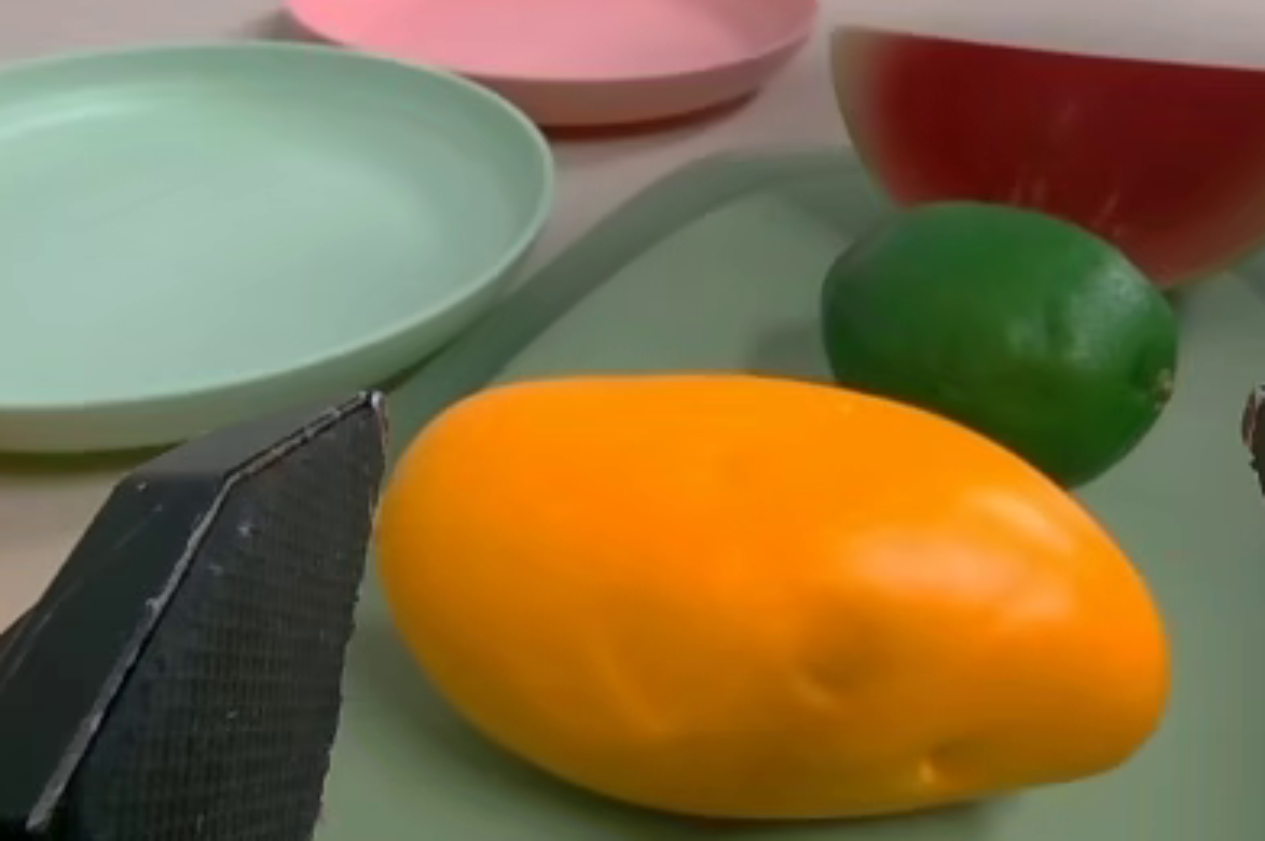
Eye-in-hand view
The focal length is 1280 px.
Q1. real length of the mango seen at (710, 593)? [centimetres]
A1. roughly 10cm

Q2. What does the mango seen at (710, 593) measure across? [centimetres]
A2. roughly 6cm

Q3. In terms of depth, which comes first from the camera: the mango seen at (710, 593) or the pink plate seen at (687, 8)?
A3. the mango

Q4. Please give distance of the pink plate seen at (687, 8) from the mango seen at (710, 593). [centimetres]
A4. roughly 38cm

